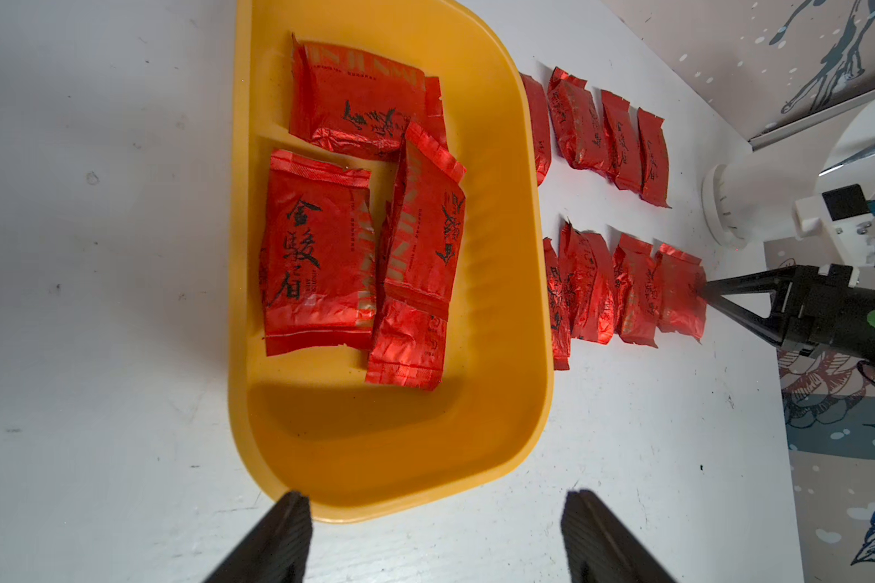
Input: Sideways distance, fingertips to the shallow yellow-orange plastic storage box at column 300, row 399? Answer in a sentence.
Output: My estimate is 7.4 centimeters to the left.
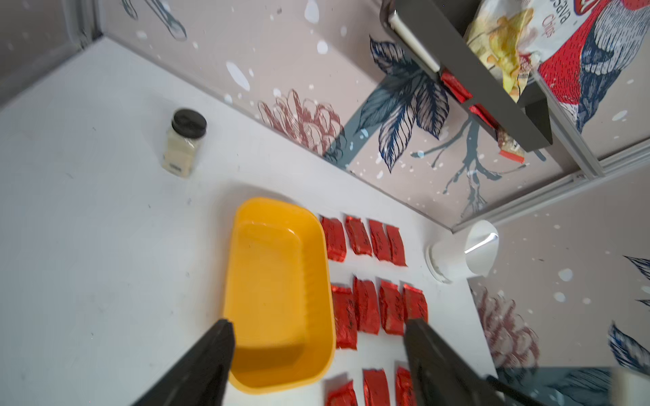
Input: Sideways distance, fingertips to the shallow yellow-orange plastic storage box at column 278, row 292? Answer in a sentence.
Output: My estimate is 7.1 centimeters to the left.
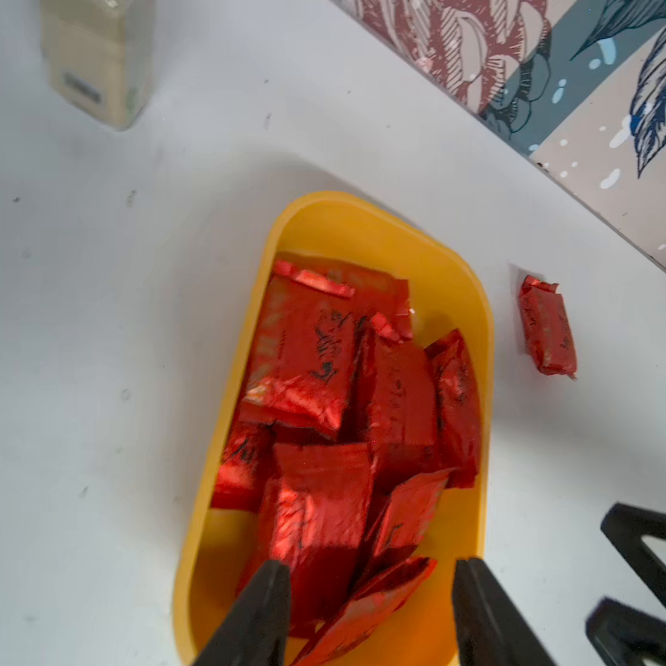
Input: Sideways distance, fingertips to the shallow yellow-orange plastic storage box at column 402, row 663? Answer in a sentence.
Output: My estimate is 1.6 centimeters to the right.
